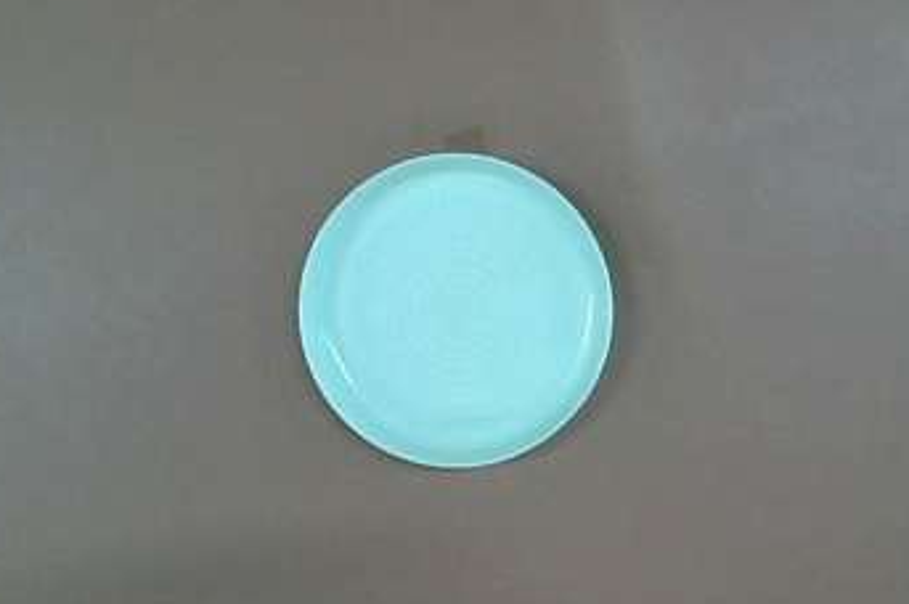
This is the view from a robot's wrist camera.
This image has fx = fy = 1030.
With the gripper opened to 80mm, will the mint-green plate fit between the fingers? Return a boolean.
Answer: False
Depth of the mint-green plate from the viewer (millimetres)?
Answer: 620
